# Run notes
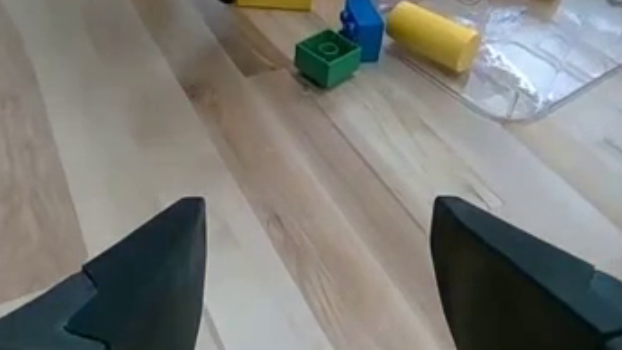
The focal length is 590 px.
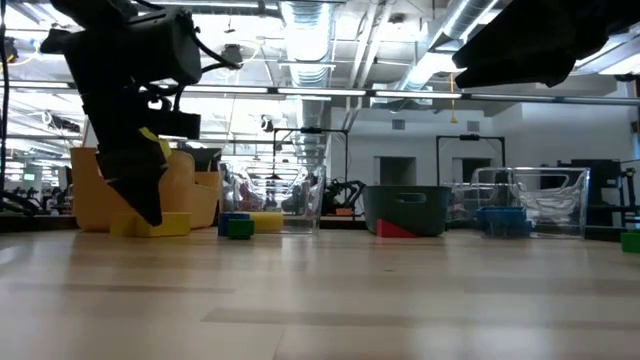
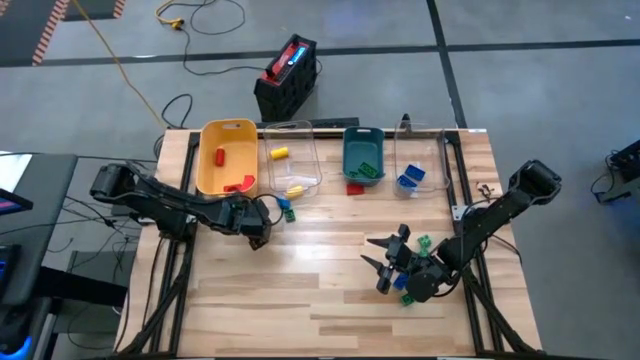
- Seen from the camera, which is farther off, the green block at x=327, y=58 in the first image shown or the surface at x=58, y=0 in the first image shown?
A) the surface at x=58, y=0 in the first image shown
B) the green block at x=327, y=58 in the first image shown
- A
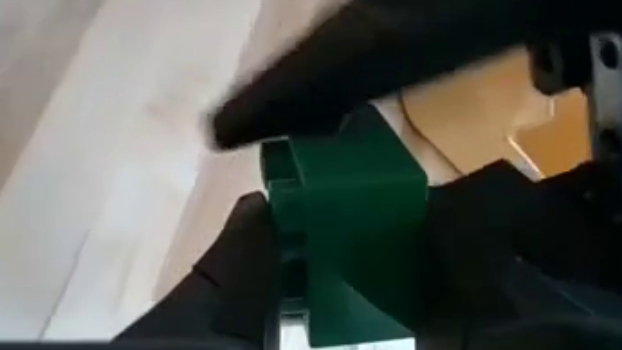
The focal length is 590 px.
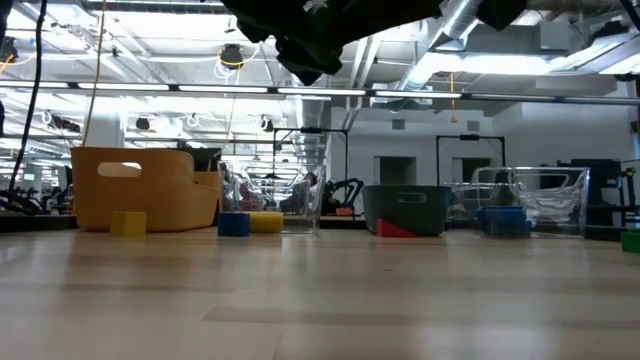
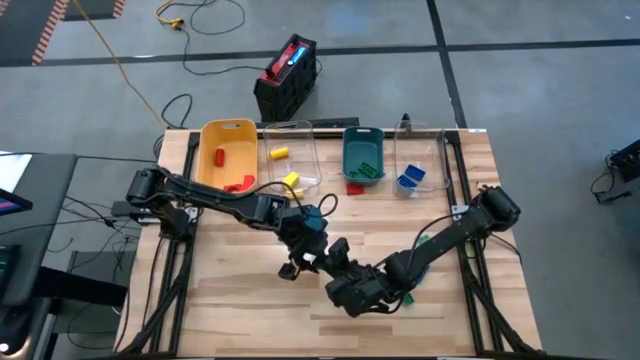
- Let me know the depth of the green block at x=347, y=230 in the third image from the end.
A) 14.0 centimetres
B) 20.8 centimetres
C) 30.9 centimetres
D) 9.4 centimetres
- D
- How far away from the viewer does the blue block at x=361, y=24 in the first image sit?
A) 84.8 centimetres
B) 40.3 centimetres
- B
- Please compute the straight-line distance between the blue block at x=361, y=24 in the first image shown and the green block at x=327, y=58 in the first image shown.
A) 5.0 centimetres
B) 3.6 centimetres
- B
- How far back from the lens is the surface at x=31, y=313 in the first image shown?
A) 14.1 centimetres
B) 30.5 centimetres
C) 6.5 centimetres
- C
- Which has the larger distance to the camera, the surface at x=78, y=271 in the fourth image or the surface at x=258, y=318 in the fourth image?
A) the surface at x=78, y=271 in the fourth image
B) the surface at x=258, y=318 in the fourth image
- A
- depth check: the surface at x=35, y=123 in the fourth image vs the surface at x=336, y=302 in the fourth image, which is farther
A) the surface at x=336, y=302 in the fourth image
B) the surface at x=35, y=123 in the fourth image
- B
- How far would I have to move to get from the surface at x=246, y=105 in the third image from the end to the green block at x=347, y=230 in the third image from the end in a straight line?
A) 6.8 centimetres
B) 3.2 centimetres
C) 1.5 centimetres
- B
